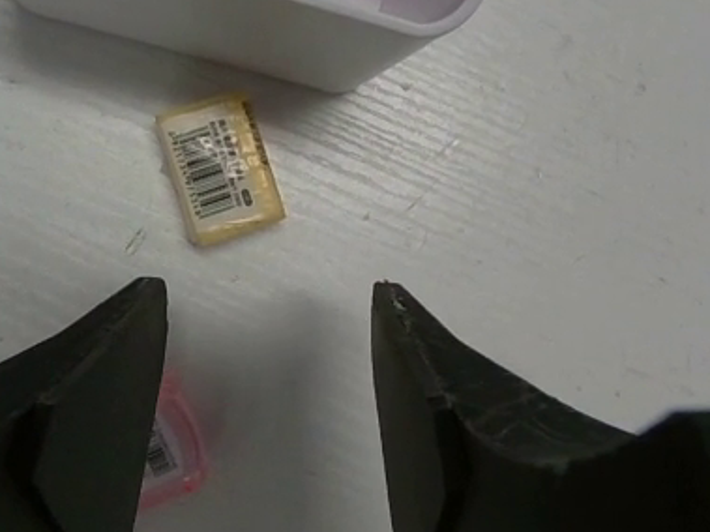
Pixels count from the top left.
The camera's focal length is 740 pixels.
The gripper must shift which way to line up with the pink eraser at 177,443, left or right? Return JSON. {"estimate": "left"}
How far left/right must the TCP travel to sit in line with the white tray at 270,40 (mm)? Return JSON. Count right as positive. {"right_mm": 1}
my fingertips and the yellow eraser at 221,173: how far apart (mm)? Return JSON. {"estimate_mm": 35}
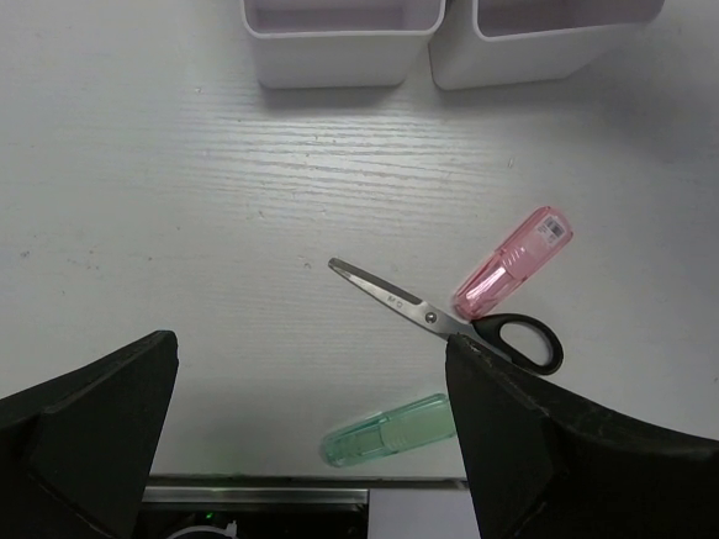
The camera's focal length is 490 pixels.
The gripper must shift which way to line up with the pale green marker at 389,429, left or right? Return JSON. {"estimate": "right"}
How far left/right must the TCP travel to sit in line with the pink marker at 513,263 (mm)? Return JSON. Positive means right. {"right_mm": 119}
